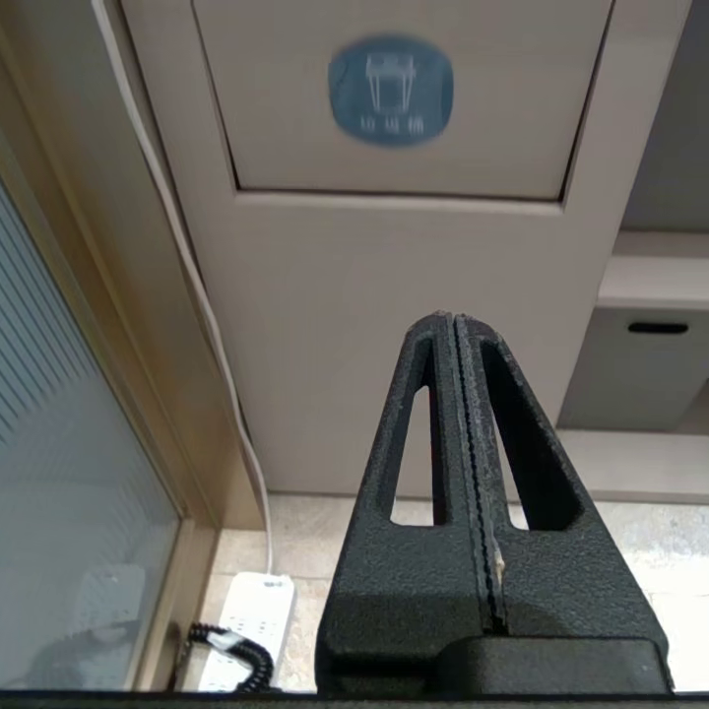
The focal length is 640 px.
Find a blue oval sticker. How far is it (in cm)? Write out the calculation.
Position in the image: (389, 77)
Edge pixels: (329, 91), (452, 91)
Apparent size = 452 − 329 = 123 px
Actual size ≈ 9.6 cm
Depth = focal length × actual size / apparent size = 640 × 9.6 / 123 = 50.0 cm
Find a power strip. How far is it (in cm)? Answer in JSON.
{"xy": [262, 594], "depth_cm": 86.9}
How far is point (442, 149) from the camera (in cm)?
53.9
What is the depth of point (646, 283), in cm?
65.7
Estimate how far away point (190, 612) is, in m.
0.850
